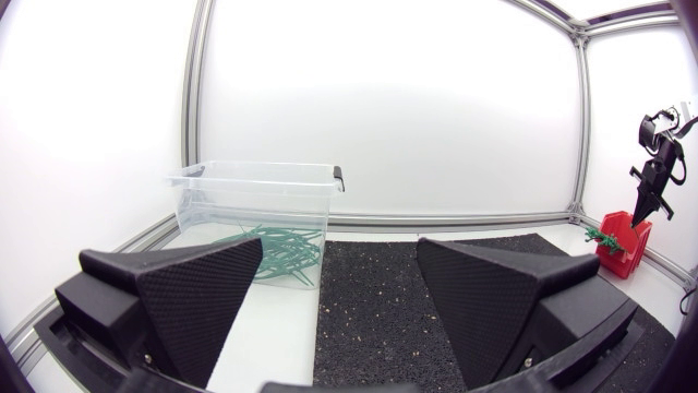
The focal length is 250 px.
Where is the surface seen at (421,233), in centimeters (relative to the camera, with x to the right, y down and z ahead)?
(21.5, 14.2, 60.8)

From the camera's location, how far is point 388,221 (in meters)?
0.605

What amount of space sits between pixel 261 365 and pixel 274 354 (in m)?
0.023

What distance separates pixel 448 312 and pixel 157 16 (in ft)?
2.132

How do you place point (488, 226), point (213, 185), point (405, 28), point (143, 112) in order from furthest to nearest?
point (488, 226)
point (405, 28)
point (143, 112)
point (213, 185)

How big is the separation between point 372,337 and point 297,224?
0.179 m

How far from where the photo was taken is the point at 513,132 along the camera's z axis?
609 mm

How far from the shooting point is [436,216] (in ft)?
2.064

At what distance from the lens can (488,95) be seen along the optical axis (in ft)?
1.928

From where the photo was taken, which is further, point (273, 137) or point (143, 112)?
point (273, 137)

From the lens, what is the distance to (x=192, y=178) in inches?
12.33

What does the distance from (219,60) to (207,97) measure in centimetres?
10.7

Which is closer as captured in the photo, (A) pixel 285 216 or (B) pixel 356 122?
(A) pixel 285 216

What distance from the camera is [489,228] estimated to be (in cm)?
61.7

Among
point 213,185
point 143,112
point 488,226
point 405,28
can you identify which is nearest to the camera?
point 213,185

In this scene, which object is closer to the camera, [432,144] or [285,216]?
[285,216]

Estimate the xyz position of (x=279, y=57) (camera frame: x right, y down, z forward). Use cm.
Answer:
(-15.1, -30.9, 56.6)

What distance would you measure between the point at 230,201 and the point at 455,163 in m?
0.565

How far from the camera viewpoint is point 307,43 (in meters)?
0.560

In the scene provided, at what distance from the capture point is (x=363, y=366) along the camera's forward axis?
206 millimetres

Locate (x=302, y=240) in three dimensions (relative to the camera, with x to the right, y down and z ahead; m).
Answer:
(-0.051, 0.088, 0.340)

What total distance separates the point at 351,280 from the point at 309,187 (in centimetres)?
17.7

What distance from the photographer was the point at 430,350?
0.221 m
